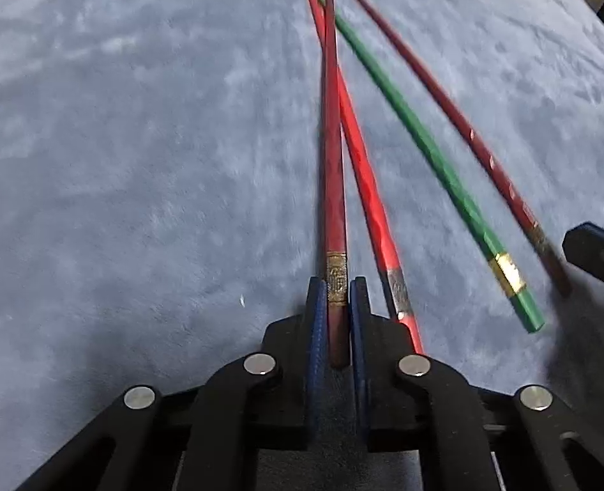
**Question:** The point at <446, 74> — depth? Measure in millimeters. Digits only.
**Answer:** 211

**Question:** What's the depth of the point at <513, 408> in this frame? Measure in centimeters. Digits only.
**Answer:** 6.5

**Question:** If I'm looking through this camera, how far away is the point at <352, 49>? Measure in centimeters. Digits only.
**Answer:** 20.6

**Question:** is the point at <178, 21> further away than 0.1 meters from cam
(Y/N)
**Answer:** Y

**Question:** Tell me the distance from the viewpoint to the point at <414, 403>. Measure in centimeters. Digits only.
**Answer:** 7.3

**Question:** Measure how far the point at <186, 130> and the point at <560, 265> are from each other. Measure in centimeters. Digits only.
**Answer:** 19.3

